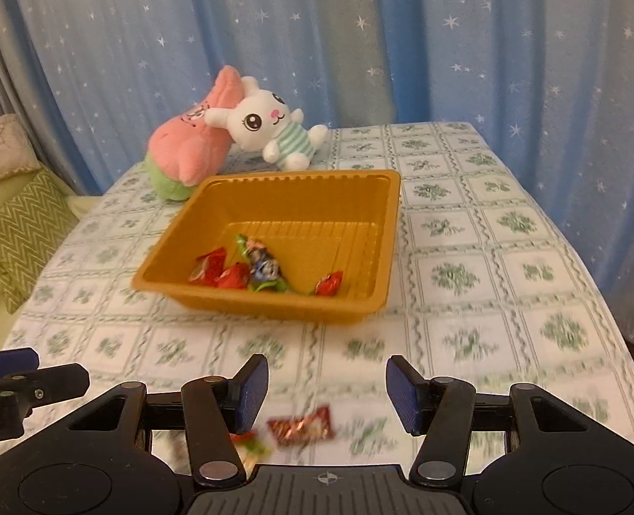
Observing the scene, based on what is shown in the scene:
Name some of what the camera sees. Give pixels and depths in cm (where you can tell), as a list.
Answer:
- red wrapper (301,425): 27.6 cm
- orange plastic tray (378,229)
- white bunny plush (268,127): 56.4 cm

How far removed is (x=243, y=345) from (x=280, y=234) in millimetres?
172

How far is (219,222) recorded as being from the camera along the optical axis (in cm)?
50.9

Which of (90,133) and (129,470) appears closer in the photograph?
(129,470)

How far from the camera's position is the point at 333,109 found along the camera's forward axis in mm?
808

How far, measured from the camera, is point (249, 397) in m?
0.10

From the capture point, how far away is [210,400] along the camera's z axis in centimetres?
8.3

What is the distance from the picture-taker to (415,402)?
9.5 centimetres

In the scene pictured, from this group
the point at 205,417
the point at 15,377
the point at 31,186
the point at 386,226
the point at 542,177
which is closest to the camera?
the point at 205,417

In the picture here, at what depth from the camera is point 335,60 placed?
2.319 ft

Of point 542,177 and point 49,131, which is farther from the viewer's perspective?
point 49,131

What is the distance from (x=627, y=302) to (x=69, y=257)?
4.980 ft

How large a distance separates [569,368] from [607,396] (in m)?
0.05

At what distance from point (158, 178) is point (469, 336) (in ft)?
1.70

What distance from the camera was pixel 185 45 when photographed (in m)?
0.82

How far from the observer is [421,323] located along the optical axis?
0.35 meters

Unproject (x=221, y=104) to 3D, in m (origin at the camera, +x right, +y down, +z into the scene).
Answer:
(-0.158, -0.254, 0.565)

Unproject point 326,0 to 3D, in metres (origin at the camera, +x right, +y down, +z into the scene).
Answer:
(0.015, -0.520, 0.623)
